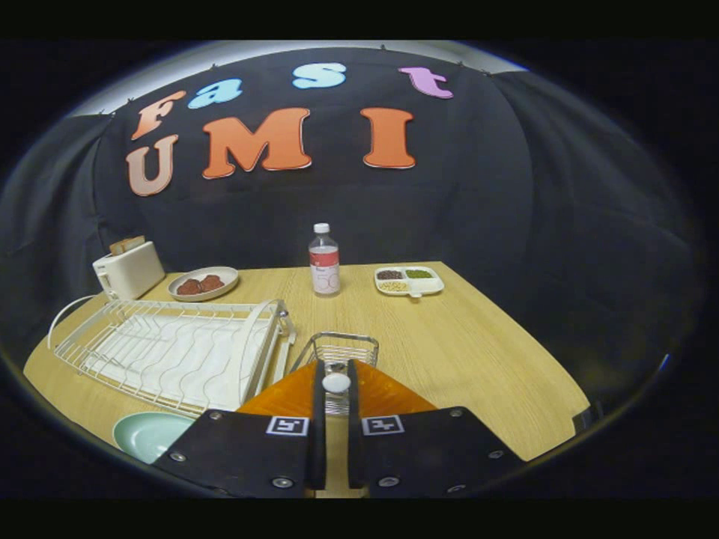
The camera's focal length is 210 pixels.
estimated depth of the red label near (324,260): 46.2 cm
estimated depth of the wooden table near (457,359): 30.0 cm
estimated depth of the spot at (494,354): 29.8 cm
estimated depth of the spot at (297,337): 34.4 cm
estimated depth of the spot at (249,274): 59.1 cm
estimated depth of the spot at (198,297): 40.8 cm
